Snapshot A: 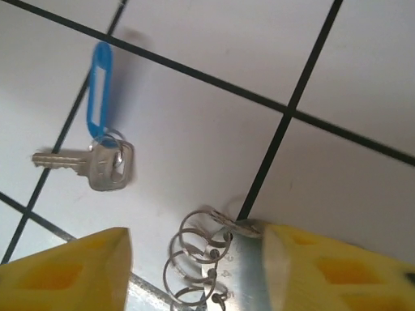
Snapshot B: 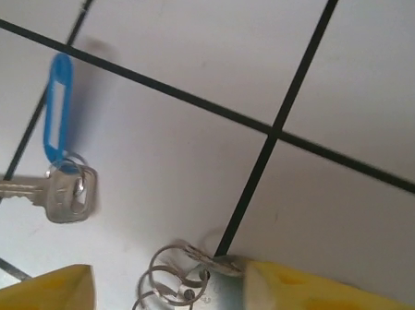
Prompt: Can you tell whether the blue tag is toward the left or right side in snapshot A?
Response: left

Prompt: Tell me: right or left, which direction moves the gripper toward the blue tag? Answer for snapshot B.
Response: left

